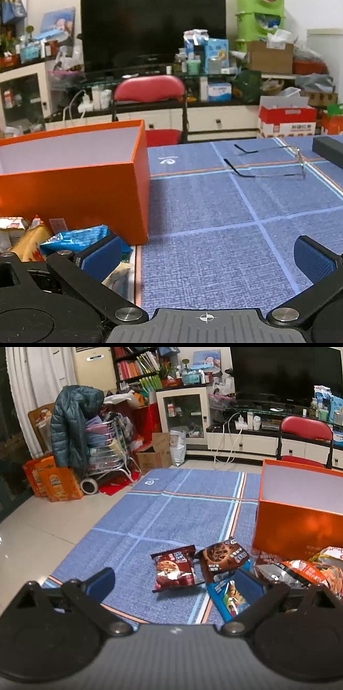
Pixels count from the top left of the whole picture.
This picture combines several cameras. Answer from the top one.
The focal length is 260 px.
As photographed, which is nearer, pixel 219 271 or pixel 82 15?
pixel 219 271

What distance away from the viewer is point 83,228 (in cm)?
28.6

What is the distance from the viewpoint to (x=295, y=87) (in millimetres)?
1569

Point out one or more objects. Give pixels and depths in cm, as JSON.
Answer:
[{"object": "rectangular orange cardboard box", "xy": [55, 190], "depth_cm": 26.4}, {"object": "red chair", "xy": [149, 92], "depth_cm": 109.4}, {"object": "dark television", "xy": [153, 22], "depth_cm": 161.9}, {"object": "blue checked tablecloth", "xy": [240, 243], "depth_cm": 28.7}]

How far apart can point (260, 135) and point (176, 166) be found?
1.187 meters

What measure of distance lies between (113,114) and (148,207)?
0.826m

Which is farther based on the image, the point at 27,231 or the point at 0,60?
the point at 0,60

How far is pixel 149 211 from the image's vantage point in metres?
0.364

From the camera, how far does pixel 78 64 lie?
171.9cm

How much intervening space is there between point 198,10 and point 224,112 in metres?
0.750

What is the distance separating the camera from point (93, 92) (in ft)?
5.149

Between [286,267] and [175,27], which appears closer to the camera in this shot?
[286,267]

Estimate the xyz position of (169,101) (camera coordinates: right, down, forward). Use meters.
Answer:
(-0.017, -0.423, 1.593)

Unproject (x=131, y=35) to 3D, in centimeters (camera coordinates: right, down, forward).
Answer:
(-30.4, -93.1, 166.1)

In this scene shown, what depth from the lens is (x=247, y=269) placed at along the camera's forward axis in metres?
0.251

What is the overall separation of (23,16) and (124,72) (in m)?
1.105

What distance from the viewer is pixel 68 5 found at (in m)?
1.809

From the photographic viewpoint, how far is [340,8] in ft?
5.667
